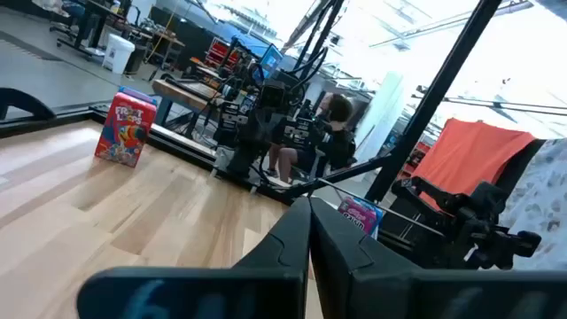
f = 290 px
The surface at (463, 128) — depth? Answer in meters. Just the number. 3.26
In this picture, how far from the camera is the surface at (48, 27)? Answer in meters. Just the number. 5.28
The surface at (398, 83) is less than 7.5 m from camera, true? yes
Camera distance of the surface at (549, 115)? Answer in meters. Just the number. 3.78
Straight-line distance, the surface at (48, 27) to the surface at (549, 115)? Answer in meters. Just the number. 8.27
